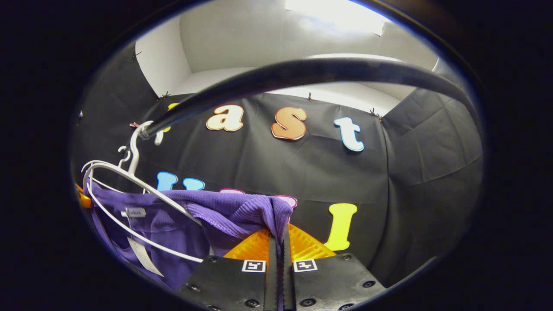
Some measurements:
**Give me the depth of the spot at pixel 166,125.**
Around 9.6 cm.

**What's farther from the viewpoint: the spot at pixel 192,127 or the spot at pixel 362,93?**
The spot at pixel 362,93.

**Compute the depth of the spot at pixel 383,97 in camera coordinates.**
Around 172.8 cm.

**Would you say the spot at pixel 211,161 lies more than 50 cm from where the camera is? Reply YES or NO.**
YES.

